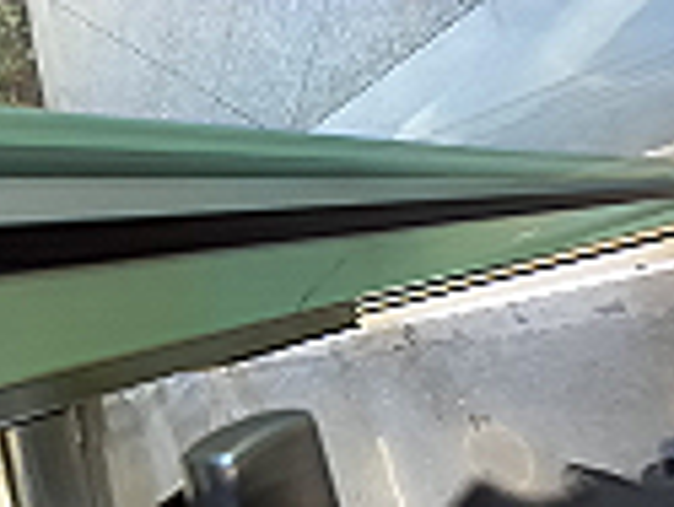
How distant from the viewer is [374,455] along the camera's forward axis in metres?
1.51

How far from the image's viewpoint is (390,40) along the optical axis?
4.294 ft

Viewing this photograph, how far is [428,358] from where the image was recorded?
1.32 meters

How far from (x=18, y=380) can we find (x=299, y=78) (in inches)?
54.37

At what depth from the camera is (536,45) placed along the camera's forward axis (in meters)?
1.05

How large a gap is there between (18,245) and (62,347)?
0.099 feet

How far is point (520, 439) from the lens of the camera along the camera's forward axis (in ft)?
3.76

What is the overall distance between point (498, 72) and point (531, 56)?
0.258 feet

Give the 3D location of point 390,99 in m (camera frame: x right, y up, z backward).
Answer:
(0.150, 0.427, -1.348)

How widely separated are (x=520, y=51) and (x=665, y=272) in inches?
21.98

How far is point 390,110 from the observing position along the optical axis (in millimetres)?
1352

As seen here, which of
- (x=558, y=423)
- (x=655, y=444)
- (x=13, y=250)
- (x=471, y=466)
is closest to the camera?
(x=13, y=250)

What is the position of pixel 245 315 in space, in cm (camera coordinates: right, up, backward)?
(-3.1, -2.1, -16.8)

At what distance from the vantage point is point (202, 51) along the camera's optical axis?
1411 mm

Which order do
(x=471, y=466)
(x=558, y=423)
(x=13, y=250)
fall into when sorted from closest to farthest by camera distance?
(x=13, y=250) → (x=558, y=423) → (x=471, y=466)

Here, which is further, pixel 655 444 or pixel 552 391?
pixel 552 391

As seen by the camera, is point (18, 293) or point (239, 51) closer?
point (18, 293)

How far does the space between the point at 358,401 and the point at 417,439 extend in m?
0.23

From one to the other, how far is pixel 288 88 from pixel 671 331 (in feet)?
3.57

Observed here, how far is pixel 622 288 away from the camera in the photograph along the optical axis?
0.95 meters

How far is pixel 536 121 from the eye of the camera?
1074mm

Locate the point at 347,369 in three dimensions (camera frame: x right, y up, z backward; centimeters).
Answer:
(3.5, -37.2, -156.3)

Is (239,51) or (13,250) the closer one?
(13,250)
